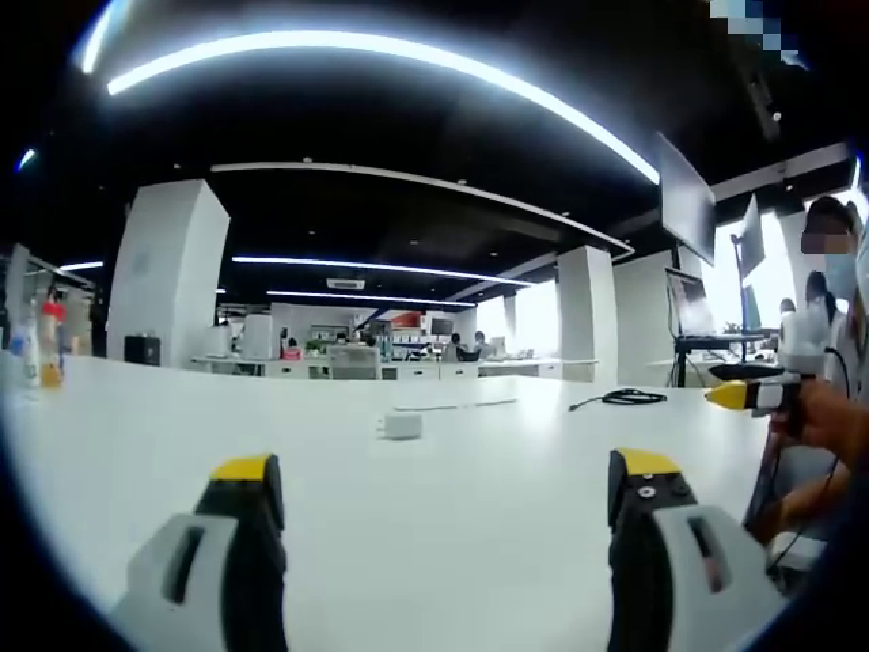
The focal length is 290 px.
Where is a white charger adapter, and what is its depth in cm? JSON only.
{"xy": [398, 424], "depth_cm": 37.4}
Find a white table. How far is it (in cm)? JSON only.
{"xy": [474, 503], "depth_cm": 19.9}
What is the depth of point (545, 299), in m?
5.89
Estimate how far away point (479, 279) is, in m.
5.91
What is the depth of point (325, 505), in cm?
18.0
